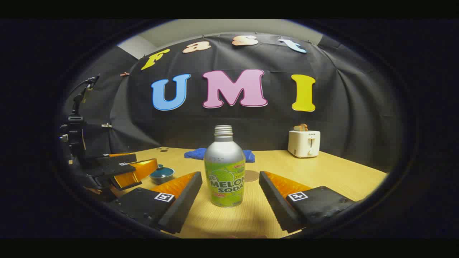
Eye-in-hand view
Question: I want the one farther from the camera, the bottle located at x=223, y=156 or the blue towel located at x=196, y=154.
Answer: blue towel

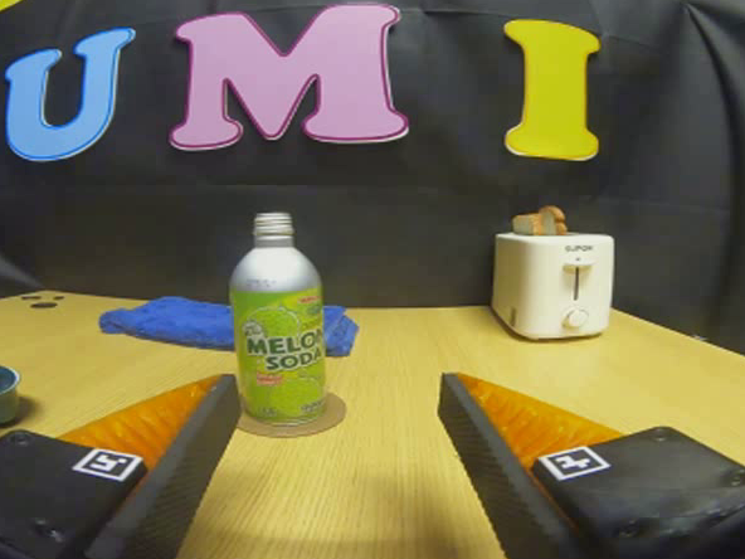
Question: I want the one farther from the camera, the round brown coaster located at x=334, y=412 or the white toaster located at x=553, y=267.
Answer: white toaster

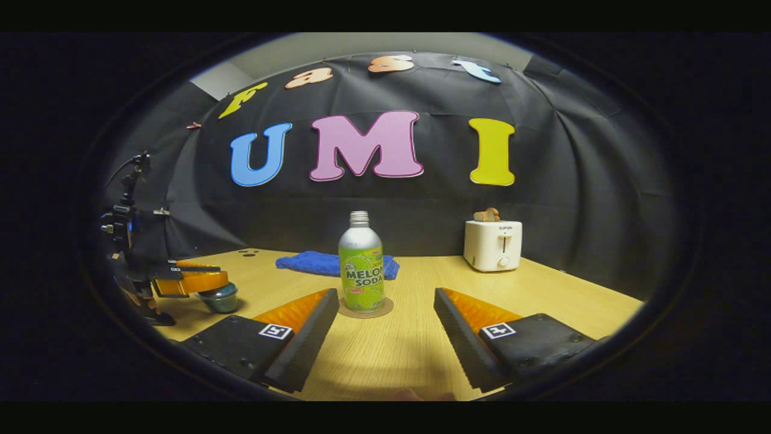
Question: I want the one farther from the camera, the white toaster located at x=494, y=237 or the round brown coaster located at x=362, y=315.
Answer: white toaster

